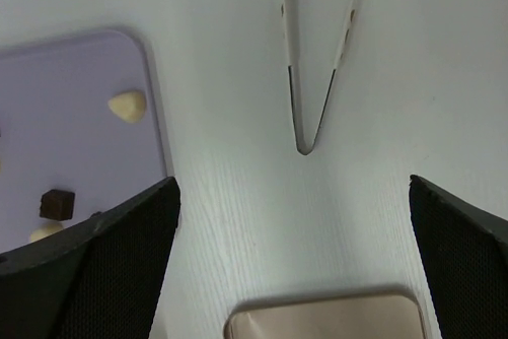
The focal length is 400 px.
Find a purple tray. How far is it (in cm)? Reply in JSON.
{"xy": [48, 92], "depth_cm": 38.8}
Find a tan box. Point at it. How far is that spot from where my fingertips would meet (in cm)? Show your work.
Where the fingertips would meet: at (292, 185), depth ≈ 14.9 cm
Tan box: at (356, 334), depth ≈ 36.5 cm
Ahead = object depth − fingertip depth = 36.5 − 14.9 = 21.6 cm
Right of the fingertips ≈ 5.7 cm
Down from the fingertips ≈ 16.8 cm
Straight-line distance = √(ahead² + right² + down²) = √(21.6² + 5.7² + 16.8²) = 28.0 cm
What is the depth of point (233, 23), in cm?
36.6
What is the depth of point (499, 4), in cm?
34.1
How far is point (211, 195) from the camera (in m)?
0.38
